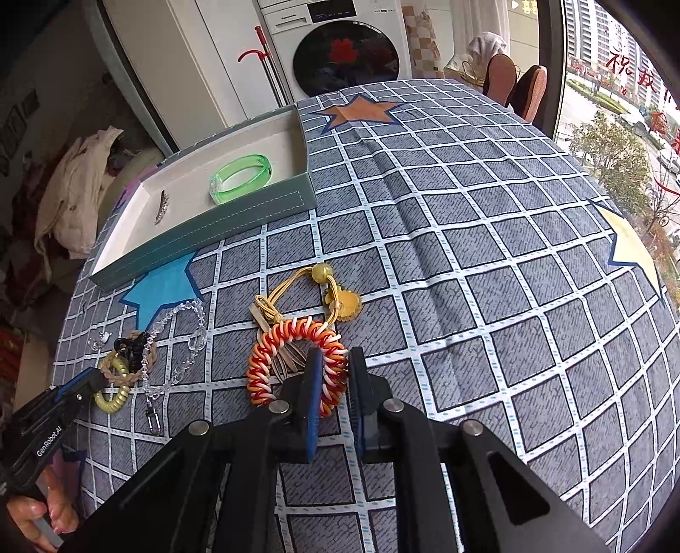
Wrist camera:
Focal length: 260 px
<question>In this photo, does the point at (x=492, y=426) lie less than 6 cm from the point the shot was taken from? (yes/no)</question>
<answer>no</answer>
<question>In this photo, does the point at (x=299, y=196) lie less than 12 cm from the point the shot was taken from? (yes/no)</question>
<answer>no</answer>
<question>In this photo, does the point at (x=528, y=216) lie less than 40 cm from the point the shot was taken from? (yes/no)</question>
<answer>yes</answer>
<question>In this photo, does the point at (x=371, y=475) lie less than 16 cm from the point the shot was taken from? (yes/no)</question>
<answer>yes</answer>
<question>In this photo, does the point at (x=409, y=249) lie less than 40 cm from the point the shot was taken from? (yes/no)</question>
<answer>yes</answer>
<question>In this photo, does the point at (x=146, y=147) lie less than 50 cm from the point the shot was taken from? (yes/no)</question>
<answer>no</answer>
